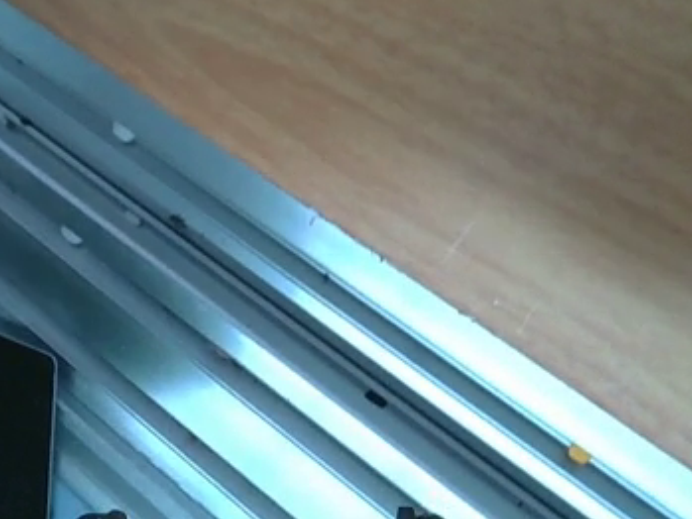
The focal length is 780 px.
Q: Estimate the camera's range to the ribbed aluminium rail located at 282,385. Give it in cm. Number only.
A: 21.4
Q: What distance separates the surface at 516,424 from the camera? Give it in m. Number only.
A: 0.200
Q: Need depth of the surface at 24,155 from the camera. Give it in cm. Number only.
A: 24.0
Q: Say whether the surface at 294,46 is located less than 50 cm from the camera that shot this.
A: yes
